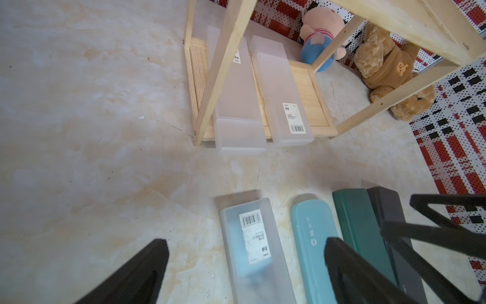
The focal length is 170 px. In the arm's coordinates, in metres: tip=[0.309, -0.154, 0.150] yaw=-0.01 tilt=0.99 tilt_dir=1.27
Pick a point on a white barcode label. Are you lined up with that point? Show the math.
White barcode label: at (257, 247)
Where the gripper would land if lowered vertically: (199, 242)
Error right in the image ≈ 0.069 m
Error up in the image ≈ -0.004 m
Image right, in the arm's axes = (cos(yaw), sin(yaw)) = (cos(-0.01), sin(-0.01)) = (1.000, -0.010)
Image up, in the arm's axes = (-sin(yaw), cos(yaw)) = (0.010, 1.000)
Move = error right · image right + error up · image up = 0.069 · (1.000, -0.010) + (-0.004) · (0.010, 1.000) = (0.069, -0.005) m
Goal = tip + move = (0.309, -0.154) + (0.069, -0.005) = (0.378, -0.159) m
Length of the move = √(0.069² + (-0.005)²) = 0.069 m
Lined up (within 0.02 m)? 0.069 ≥ 0.02, so no
